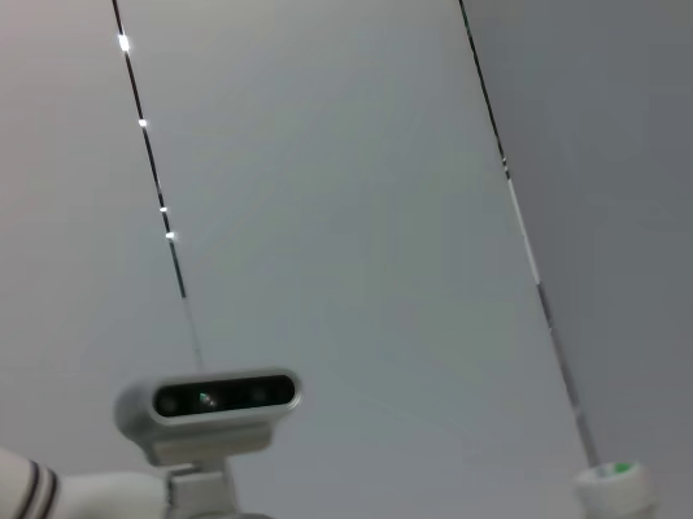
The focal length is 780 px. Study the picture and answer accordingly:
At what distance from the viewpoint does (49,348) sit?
794mm

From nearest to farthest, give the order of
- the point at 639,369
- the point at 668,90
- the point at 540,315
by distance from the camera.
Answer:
the point at 668,90, the point at 639,369, the point at 540,315

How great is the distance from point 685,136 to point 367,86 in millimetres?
377

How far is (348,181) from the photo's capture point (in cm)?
90.0

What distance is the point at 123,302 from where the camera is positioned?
81.9 centimetres

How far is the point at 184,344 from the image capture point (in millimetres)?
828

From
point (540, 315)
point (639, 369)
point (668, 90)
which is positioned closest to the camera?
point (668, 90)

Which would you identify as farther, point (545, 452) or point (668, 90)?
point (545, 452)

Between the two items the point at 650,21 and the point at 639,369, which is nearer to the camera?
the point at 650,21

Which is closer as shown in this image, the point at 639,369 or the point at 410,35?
the point at 639,369

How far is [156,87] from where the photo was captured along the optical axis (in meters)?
0.865

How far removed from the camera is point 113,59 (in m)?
0.858

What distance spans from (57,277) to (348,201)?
1.042 feet

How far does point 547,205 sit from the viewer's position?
0.893 m

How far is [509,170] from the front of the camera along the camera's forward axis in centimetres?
94.9

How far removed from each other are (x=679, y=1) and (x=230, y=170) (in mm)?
473

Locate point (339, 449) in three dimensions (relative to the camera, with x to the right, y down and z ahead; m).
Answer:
(-0.008, 0.206, 0.851)

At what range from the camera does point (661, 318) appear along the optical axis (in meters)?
0.757

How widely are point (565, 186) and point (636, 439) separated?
0.281m

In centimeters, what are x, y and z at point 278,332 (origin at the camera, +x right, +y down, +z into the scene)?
(-7.4, 8.0, 85.4)

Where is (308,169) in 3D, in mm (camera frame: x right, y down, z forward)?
(-43, -102, 891)

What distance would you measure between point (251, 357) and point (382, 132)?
0.301 m

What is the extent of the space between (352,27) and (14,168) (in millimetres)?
406
